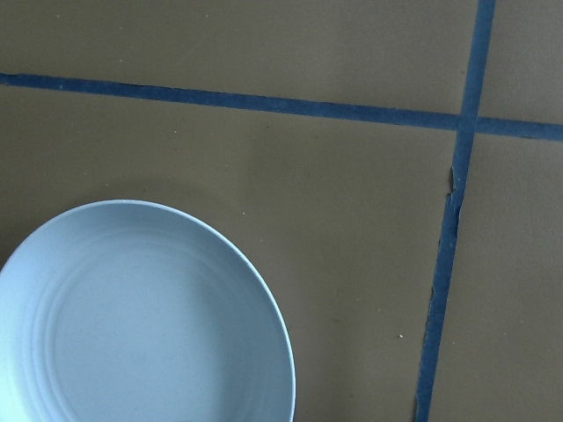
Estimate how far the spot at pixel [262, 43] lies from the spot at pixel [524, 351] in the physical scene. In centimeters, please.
26.5cm
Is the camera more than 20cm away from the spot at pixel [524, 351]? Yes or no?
yes
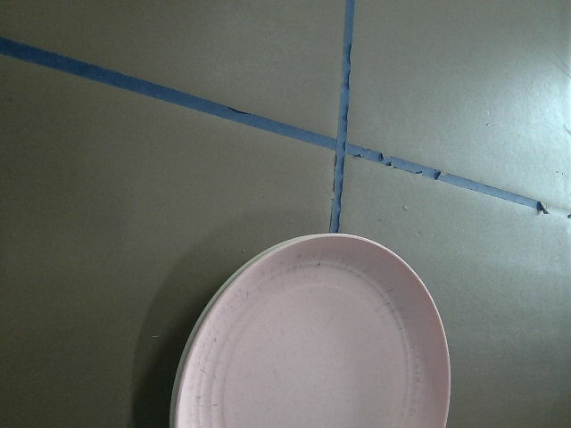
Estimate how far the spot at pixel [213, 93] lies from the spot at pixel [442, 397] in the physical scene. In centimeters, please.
30.6cm
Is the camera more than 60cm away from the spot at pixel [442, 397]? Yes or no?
no
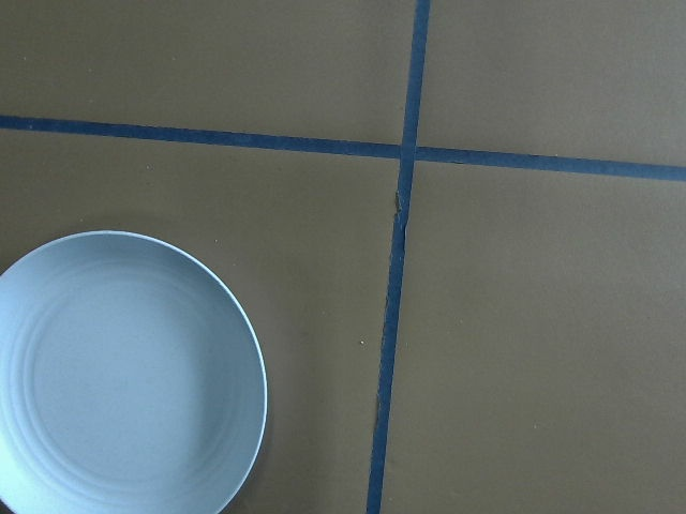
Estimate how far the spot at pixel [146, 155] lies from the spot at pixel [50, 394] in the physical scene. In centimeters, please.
19.8cm
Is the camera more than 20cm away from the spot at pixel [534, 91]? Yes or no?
yes
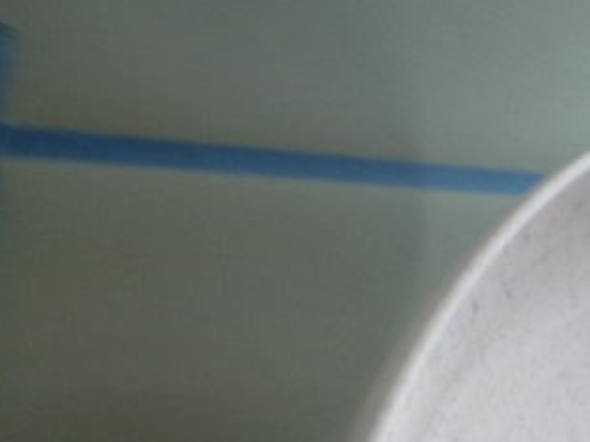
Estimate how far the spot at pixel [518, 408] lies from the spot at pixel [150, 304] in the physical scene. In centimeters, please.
13.6cm
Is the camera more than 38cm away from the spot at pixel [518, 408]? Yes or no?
no
